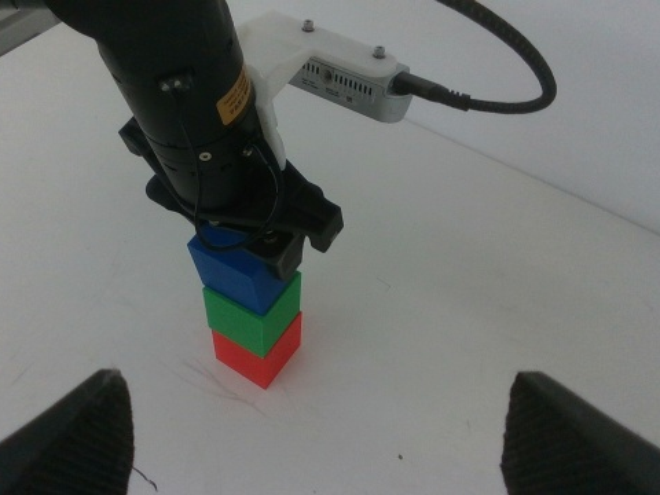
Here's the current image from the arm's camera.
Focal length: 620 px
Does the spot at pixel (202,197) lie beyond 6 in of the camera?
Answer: Yes
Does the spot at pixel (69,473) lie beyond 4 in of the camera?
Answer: No
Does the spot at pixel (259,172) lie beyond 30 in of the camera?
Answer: No
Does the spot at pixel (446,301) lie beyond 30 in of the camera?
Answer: No
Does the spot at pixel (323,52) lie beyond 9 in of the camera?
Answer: Yes
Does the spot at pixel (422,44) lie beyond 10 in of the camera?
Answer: Yes
